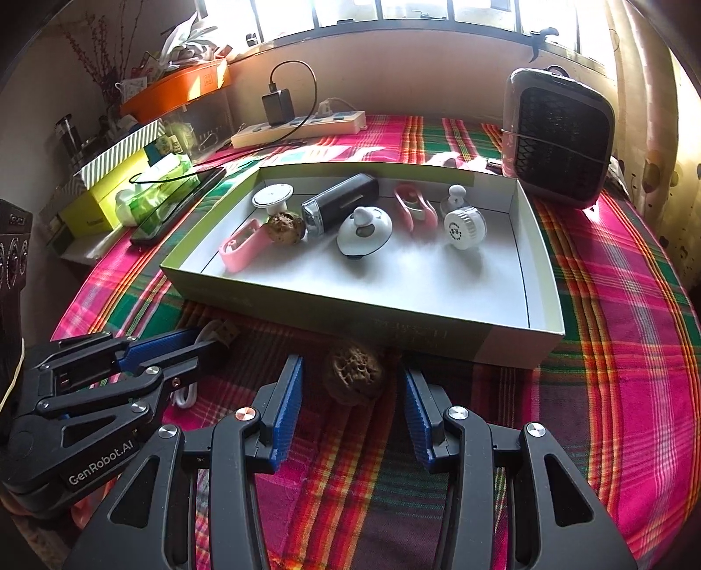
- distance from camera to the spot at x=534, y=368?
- 112 mm
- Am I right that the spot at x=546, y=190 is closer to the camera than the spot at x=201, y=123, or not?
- yes
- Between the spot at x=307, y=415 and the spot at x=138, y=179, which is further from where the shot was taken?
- the spot at x=138, y=179
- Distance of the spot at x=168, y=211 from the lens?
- 320 mm
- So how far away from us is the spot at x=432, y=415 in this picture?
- 76 mm
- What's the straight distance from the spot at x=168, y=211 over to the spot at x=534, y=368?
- 449 mm
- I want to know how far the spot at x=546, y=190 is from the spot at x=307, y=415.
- 275 mm
